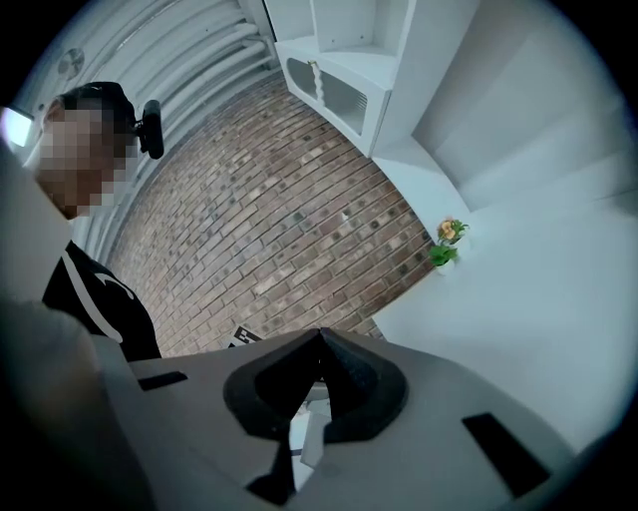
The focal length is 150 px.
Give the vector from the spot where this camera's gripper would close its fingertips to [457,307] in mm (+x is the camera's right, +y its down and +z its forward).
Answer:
(316, 67, 155)

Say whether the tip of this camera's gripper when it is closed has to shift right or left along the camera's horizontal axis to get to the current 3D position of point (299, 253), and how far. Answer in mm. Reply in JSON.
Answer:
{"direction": "left", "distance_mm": 83}

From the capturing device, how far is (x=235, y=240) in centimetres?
69.8

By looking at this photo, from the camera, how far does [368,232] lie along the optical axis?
2.109 feet

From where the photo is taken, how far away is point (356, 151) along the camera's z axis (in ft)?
2.18

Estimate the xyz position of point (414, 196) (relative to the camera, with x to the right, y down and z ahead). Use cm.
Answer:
(35.4, -22.0, 49.4)

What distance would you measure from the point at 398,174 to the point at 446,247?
0.32 metres

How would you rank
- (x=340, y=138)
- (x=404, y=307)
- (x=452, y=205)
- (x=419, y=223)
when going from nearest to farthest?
1. (x=404, y=307)
2. (x=452, y=205)
3. (x=419, y=223)
4. (x=340, y=138)

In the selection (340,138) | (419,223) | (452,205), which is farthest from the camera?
(340,138)

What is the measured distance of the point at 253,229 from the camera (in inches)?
27.23

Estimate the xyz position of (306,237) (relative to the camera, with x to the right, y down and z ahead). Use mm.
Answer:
(-59, -79, 666)

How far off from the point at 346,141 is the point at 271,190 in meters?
0.46

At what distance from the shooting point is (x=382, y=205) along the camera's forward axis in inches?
25.27

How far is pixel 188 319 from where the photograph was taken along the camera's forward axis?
2.328 ft

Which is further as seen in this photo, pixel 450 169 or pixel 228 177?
pixel 228 177

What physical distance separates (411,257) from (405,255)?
33 mm

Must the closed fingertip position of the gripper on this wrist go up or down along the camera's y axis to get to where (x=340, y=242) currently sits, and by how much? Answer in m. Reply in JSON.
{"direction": "up", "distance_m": 0.108}

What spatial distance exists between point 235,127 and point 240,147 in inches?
8.68

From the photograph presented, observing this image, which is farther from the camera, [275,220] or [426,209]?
[275,220]

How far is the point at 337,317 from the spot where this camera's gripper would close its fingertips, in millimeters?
583

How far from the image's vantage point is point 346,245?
649mm

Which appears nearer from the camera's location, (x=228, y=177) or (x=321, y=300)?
(x=321, y=300)

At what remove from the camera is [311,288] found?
25.74 inches

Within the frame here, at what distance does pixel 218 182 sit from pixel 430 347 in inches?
43.98

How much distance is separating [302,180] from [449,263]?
68.7cm

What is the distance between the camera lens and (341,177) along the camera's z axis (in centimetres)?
66.5

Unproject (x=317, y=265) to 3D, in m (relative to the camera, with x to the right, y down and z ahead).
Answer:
(-0.010, 0.049, 0.656)
